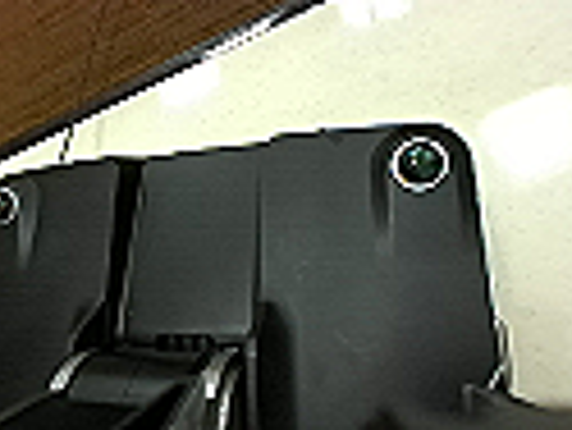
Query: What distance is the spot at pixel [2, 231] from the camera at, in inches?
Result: 21.0 in.
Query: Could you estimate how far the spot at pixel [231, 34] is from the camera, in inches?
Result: 31.2 in.
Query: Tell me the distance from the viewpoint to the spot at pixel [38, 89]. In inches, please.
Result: 35.0 in.
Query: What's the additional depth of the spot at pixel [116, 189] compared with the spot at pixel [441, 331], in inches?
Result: 5.3 in.
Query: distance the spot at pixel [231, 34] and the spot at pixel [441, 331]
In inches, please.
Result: 26.1 in.
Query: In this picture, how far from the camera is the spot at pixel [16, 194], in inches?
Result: 21.2 in.
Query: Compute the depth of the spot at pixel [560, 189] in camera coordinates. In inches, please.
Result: 25.3 in.
